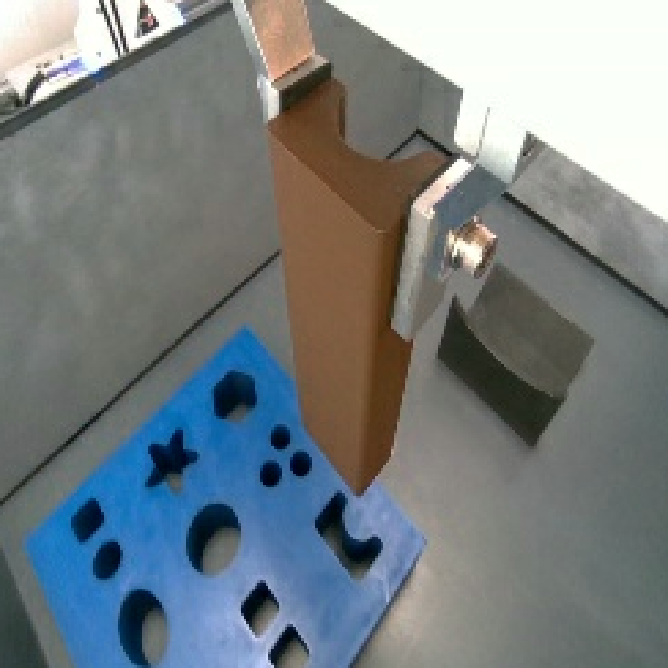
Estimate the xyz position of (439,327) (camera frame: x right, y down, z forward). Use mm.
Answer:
(121, -6, 497)

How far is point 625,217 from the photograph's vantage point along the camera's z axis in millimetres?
522

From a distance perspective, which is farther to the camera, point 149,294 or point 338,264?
point 149,294

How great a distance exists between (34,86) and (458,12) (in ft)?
2.47

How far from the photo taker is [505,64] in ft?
0.24

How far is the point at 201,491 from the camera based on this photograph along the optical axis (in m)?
0.35

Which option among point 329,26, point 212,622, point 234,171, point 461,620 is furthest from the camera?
point 329,26

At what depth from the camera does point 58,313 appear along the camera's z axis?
1.353 ft

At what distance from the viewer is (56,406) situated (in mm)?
414

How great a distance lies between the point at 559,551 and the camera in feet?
1.27

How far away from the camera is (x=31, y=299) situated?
0.40 metres

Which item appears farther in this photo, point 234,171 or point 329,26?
point 329,26

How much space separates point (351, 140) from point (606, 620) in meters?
0.49

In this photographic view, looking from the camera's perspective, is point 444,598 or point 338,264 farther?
point 444,598

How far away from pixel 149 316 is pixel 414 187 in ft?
1.34

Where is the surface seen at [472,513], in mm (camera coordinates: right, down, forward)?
(129, 126, 402)

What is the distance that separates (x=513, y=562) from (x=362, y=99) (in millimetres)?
463

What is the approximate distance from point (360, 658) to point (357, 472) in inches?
8.06

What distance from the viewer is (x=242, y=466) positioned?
366 millimetres

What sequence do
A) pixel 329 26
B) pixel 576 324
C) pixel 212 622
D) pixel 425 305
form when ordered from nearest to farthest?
pixel 425 305 → pixel 212 622 → pixel 576 324 → pixel 329 26

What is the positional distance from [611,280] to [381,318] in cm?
52.2

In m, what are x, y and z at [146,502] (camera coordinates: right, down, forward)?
(-0.156, 0.105, 0.351)

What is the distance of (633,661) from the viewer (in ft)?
1.15
